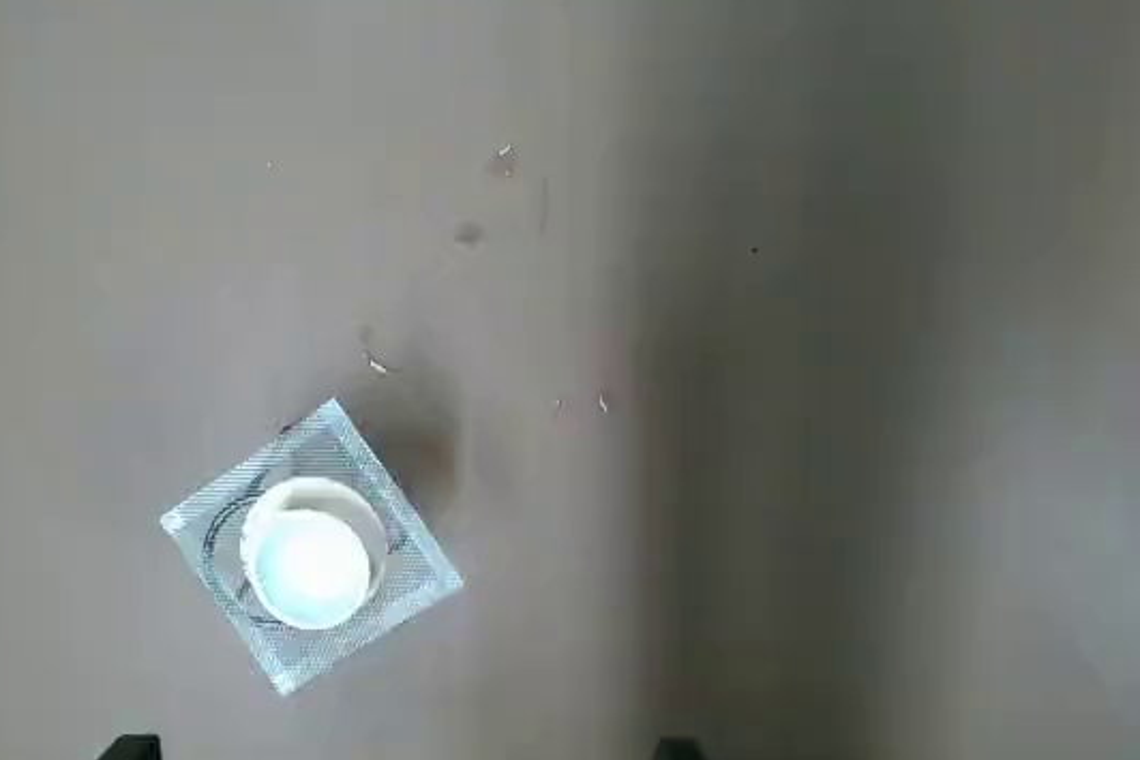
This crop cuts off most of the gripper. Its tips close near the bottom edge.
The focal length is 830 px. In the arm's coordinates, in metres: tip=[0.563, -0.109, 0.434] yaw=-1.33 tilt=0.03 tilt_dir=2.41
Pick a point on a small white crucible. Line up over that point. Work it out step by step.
Small white crucible: at (309, 553)
Spot straight below the gripper: (470, 465)
Error right in the image: about -0.083 m
Error up in the image: about -0.030 m
Image right, in the arm's axes = (cos(yaw), sin(yaw)) = (cos(-1.33), sin(-1.33)) = (0.238, -0.971)
Image up, in the arm's axes = (-sin(yaw), cos(yaw)) = (0.971, 0.238)
Move = error right * image right + error up * image up = -0.083 * (0.238, -0.971) + (-0.030) * (0.971, 0.238) = (-0.049, 0.073) m
Goal = tip + move = (0.563, -0.109) + (-0.049, 0.073) = (0.514, -0.036) m
Distance to move = sqrt((-0.049)^2 + 0.073^2) = 0.088 m
Lined up already (within 0.02 m)? 0.088 >= 0.02, so no
